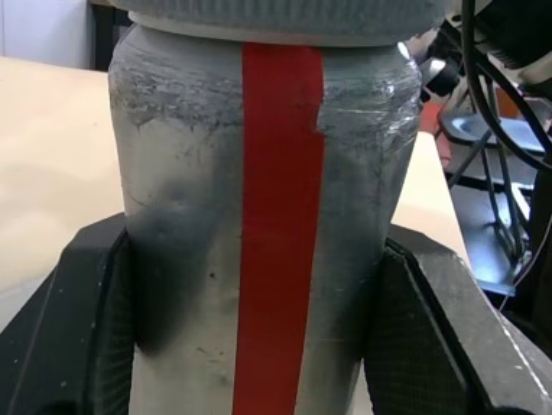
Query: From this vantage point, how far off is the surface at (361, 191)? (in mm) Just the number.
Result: 73
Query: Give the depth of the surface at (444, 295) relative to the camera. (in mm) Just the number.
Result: 74
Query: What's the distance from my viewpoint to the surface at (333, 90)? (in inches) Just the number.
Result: 2.7
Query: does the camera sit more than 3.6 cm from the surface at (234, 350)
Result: yep
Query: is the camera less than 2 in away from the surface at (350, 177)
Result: nope
